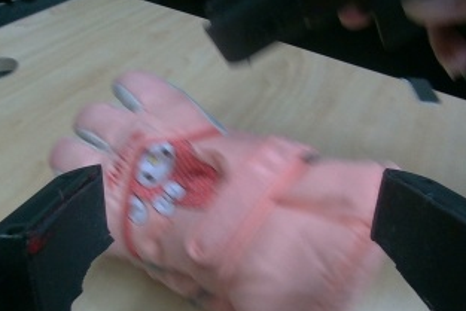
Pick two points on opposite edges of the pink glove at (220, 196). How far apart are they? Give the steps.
True size: about 8.9 cm
Edges: (182, 293), (245, 133)
Apparent size = sqrt((245 - 182)^2 + (293 - 133)^2) = 172 px
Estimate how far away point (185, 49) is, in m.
0.40
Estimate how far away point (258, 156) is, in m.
0.15
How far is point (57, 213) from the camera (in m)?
0.07
